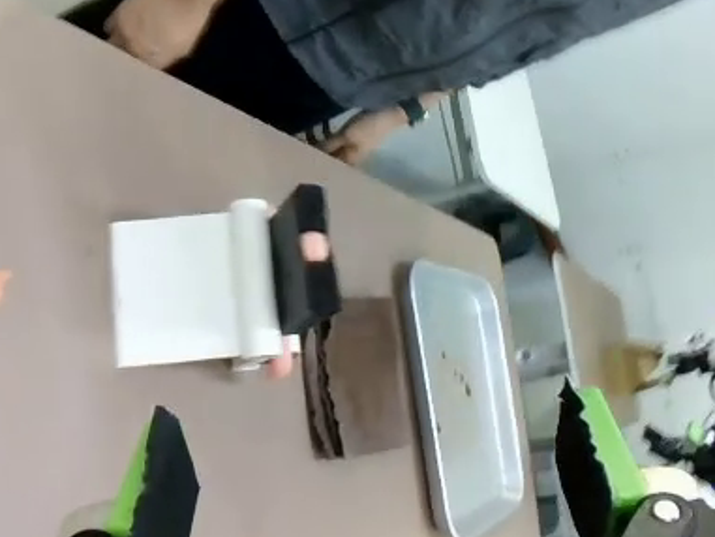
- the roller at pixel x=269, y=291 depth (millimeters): 448
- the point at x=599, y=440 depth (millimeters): 120
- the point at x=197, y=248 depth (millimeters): 460
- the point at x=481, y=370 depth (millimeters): 1010
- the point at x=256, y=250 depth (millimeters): 450
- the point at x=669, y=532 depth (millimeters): 91
